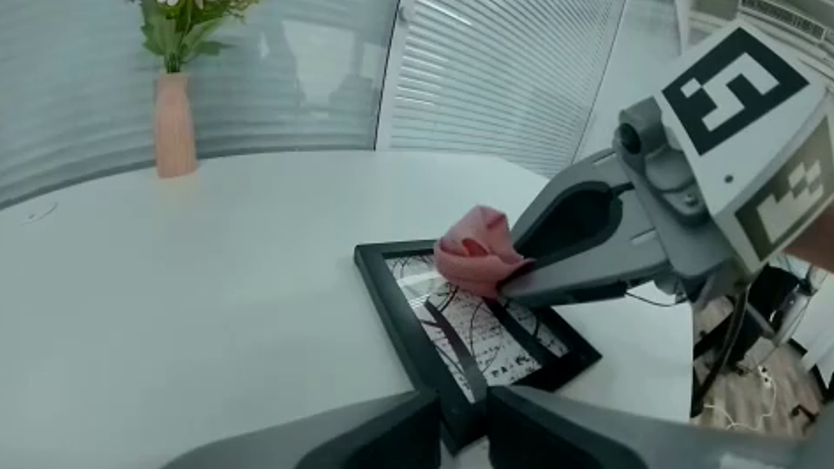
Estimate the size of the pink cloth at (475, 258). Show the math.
True span ≈ 4.8 cm
Edge pixels: (452, 282), (507, 227)
Span in pixels = √((507 − 452)² + (282 − 227)²) = 78 px
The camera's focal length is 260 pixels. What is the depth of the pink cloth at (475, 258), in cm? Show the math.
Distance from the camera = focal length × true span / span in pixels = 260 × 4.8 / 78 = 16.0 cm
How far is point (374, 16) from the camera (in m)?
0.385
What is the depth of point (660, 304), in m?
0.261
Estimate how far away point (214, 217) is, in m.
0.197
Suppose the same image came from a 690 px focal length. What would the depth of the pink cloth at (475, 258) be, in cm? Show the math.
Distance from the camera = focal length × true span / span in pixels = 690 × 4.8 / 78 = 42.5 cm
